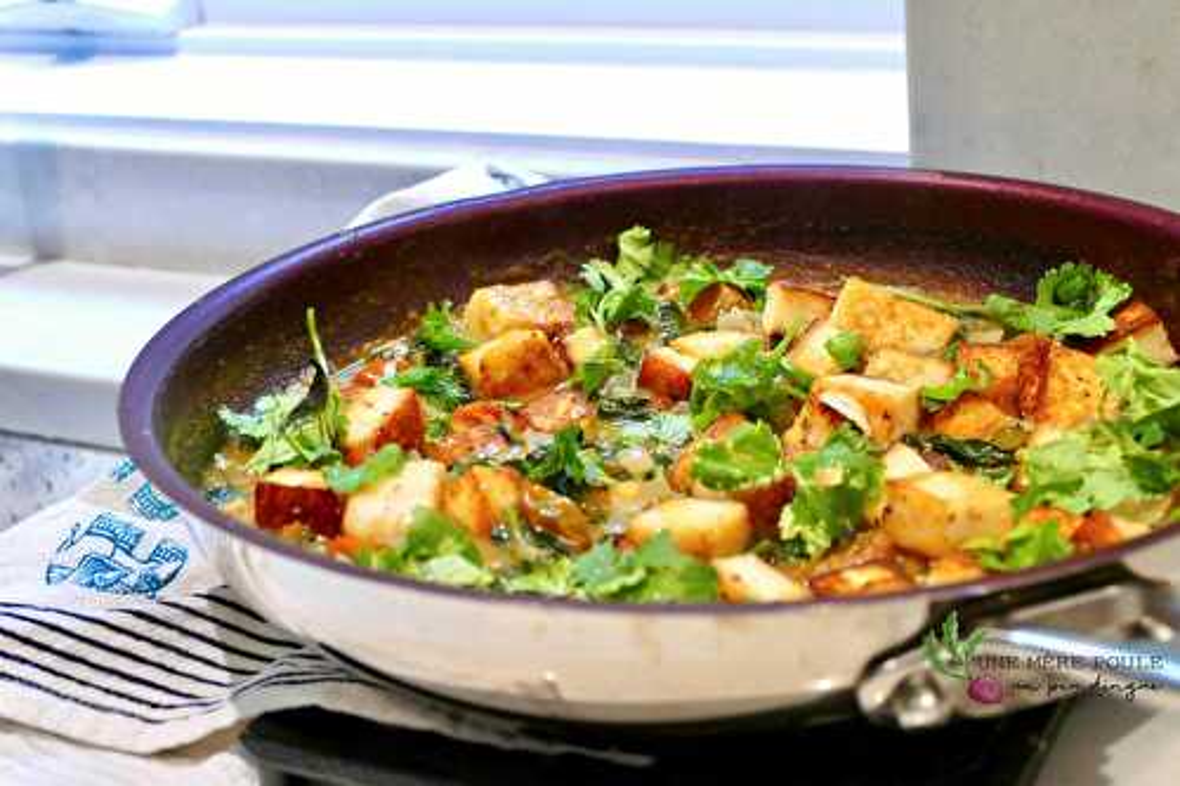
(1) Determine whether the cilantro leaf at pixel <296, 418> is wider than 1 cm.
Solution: Yes.
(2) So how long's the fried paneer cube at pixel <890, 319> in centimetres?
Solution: Best guess, 2.8 cm.
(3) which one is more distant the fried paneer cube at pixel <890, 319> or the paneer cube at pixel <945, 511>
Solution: That would be the fried paneer cube.
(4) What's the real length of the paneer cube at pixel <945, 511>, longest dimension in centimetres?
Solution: It comes to about 2.6 cm.
